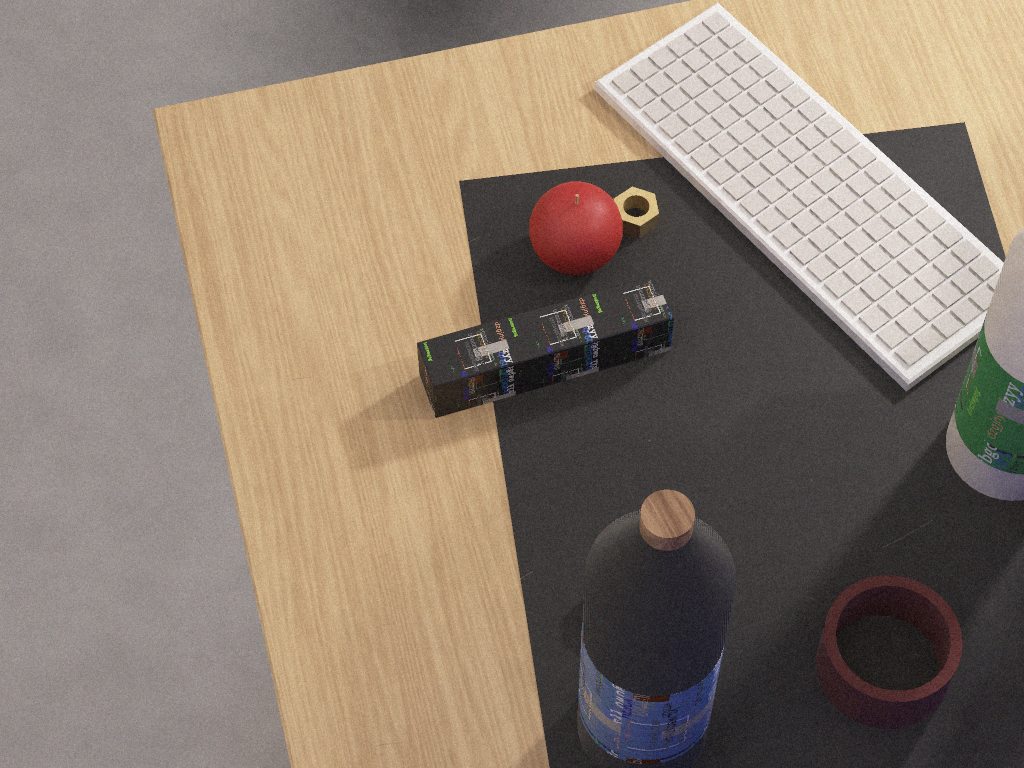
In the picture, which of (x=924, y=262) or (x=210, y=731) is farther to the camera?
(x=210, y=731)

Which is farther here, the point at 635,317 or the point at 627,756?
the point at 635,317

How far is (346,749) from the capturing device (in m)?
1.462

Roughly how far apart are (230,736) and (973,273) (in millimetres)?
935

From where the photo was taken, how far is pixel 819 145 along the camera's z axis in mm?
1695

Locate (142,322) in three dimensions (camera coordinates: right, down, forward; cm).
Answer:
(-41.1, -6.8, 242.1)

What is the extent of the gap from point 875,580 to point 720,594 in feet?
0.830

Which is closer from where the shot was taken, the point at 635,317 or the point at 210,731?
the point at 635,317

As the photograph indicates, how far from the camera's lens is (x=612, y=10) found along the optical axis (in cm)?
264.3

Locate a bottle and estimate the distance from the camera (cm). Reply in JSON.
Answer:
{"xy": [652, 635], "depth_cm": 124.4}

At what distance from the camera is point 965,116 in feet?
5.666

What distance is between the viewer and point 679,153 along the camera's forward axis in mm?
1692

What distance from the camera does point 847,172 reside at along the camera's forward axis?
5.507 ft

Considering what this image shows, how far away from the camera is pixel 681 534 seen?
1.194 metres

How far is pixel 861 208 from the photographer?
166.1 cm

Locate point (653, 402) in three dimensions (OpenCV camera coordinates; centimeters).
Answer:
(10.4, 1.4, 159.6)

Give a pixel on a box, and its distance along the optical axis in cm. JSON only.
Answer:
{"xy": [545, 346], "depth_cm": 156.7}

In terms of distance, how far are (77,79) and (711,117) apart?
1124 millimetres

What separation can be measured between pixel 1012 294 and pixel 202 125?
0.681 metres
